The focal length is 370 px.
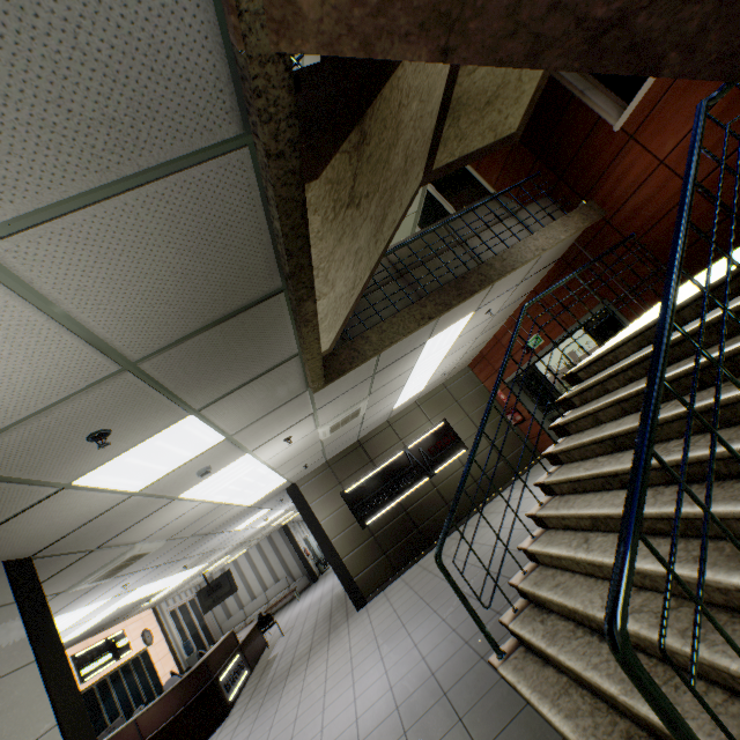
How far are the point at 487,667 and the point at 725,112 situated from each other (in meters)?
6.18

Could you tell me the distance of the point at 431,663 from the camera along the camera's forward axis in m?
4.35

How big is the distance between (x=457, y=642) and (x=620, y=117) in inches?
269

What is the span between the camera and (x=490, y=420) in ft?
34.6

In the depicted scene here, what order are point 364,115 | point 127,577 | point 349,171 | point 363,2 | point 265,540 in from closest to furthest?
point 363,2, point 364,115, point 349,171, point 127,577, point 265,540

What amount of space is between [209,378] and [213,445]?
149 centimetres

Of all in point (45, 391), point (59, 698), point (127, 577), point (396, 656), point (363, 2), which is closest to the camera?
point (363, 2)

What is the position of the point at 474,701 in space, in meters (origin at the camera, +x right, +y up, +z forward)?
(0.93, -2.95, 3.29)

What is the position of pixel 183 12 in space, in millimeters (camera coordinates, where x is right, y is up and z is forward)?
(-511, 979, 1013)

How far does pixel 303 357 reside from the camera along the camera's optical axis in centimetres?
338

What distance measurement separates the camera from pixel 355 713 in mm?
4453

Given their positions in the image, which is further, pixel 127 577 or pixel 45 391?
pixel 127 577

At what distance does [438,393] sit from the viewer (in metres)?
10.7

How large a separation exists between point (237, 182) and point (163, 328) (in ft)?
2.98

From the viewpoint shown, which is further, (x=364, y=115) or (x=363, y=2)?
(x=364, y=115)

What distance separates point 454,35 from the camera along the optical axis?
3.66 ft

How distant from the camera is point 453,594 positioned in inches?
226

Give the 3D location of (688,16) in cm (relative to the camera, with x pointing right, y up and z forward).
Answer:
(94, 105, 109)

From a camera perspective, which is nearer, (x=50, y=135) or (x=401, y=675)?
(x=50, y=135)

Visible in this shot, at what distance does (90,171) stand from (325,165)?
47.8 inches

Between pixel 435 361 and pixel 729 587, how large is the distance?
19.2 ft

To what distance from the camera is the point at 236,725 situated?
22.8ft

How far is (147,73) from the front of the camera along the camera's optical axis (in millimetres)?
1073
